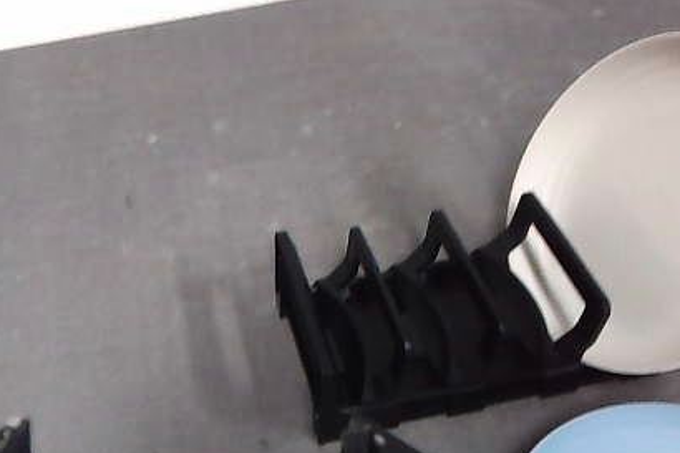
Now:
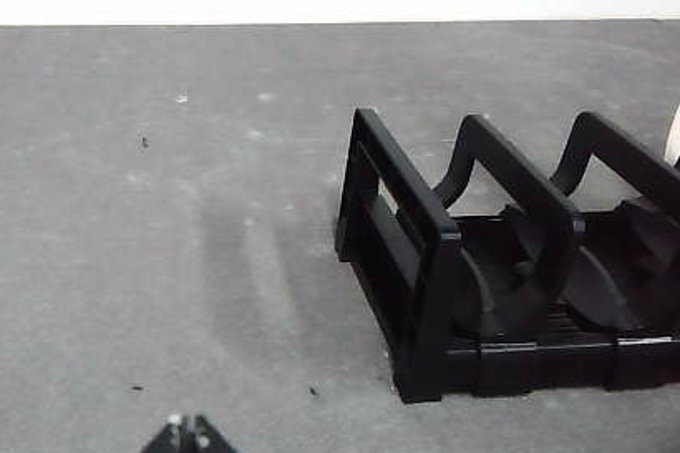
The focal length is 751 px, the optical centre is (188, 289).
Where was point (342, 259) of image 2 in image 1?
[281, 316]
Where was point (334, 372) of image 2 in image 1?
[276, 424]
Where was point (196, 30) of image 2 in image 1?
[154, 33]
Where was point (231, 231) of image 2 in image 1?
[202, 297]
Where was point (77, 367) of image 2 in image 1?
[114, 443]
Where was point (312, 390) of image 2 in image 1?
[262, 442]
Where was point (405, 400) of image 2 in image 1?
[320, 442]
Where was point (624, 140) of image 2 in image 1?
[457, 246]
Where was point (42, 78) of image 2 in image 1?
[34, 128]
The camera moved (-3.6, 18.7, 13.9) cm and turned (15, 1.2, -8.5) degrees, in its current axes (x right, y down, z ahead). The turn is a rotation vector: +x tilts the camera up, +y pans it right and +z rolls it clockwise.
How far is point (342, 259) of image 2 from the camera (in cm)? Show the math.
Same point in image 1: (281, 316)
Lens distortion: small
With the camera's turn undone = (281, 316) rotated by (-15, -1.2, 8.5) degrees = (249, 532)
Parallax in y = 532 − 259 = 273 px
Pixels from centre = 532 − 289 = 243 px
Depth = (focal length × move down − pixels from centre × move ahead) ÷ parallax = (751 × 18.7 − 243 × 13.9) ÷ 273 = (14043.7 − 3377.7) ÷ 273 = 10666 ÷ 273 = 39.1 cm
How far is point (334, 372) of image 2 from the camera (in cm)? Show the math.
Same point in image 1: (276, 424)
Lens distortion: small
With the camera's turn undone = (276, 424) rotated by (-15, -1.2, 8.5) degrees = (229, 653)
Parallax in y = 653 − 372 = 281 px
Pixels from centre = 653 − 289 = 364 px
Depth = (focal length × move down − pixels from centre × move ahead) ÷ parallax = (751 × 18.7 − 364 × 13.9) ÷ 281 = (14043.7 − 5059.6) ÷ 281 = 8984.1 ÷ 281 = 32.0 cm
